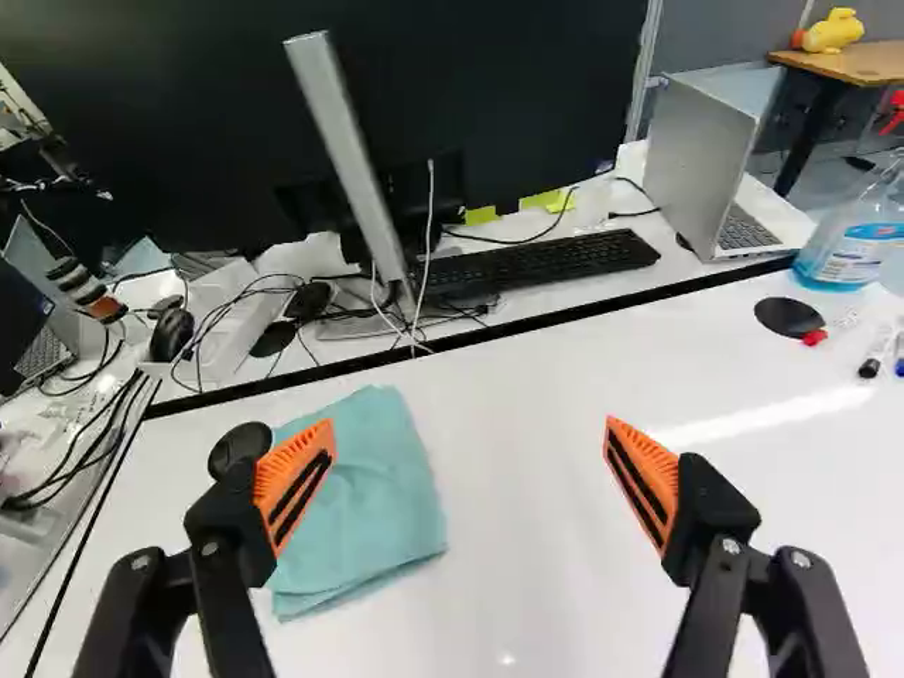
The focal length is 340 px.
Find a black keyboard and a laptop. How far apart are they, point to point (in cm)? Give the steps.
Black keyboard: pixel (490, 271), depth ≈ 60.8 cm
Laptop: pixel (701, 133), depth ≈ 53.8 cm
Gap across the image ≈ 39.5 cm
Depth gap = 60.8 - 53.8 = 7.0 cm
Total distance = √(gap across the image² + depth gap²) = √(39.5² + 7.0²) = 40.1 cm
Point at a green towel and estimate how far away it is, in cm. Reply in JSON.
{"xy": [375, 523], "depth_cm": 36.2}
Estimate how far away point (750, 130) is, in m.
0.435
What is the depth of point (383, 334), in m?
0.574
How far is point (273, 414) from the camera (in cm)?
49.8
